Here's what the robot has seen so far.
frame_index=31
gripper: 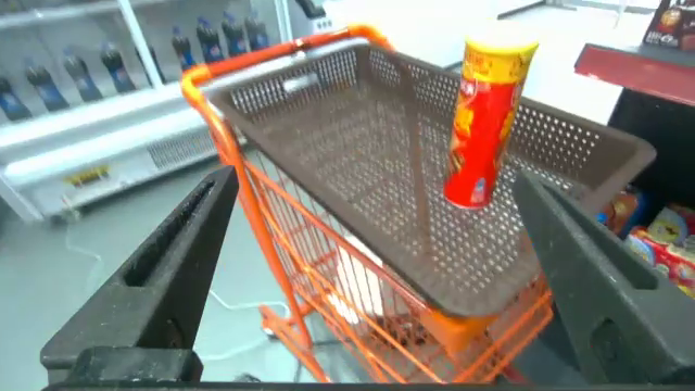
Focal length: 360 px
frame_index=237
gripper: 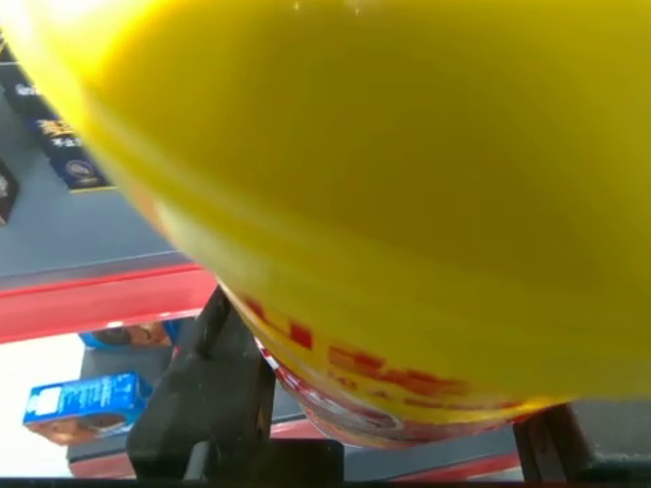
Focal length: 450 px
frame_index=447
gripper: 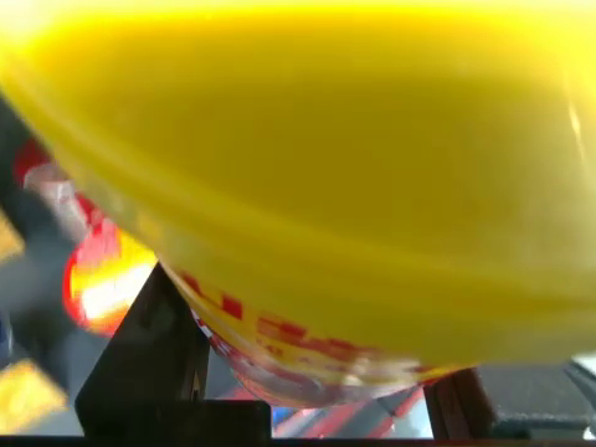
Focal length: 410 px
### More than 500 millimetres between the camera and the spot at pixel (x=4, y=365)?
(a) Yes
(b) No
(b)

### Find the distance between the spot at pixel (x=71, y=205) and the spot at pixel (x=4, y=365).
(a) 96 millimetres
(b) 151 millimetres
(b)

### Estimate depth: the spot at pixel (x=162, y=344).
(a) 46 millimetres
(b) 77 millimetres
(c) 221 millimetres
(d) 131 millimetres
(b)

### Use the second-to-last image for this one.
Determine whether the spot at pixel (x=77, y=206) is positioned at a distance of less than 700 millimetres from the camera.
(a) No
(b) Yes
(b)

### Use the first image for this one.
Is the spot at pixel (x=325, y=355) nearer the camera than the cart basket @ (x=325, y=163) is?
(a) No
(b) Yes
(a)

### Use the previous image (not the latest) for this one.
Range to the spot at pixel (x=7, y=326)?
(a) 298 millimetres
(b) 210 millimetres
(a)

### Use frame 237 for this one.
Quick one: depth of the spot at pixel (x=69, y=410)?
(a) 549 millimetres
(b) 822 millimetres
(a)

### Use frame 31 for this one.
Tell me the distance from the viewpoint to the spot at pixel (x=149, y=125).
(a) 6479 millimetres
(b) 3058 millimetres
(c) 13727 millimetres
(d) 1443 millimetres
(d)

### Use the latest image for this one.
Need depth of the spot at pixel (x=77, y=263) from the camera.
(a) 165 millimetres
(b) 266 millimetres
(b)

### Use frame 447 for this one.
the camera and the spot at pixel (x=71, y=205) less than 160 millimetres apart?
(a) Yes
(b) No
(b)

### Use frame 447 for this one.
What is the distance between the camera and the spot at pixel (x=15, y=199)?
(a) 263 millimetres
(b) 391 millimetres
(b)

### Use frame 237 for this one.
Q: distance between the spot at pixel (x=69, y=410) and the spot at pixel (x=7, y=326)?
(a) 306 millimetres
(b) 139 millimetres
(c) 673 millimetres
(a)

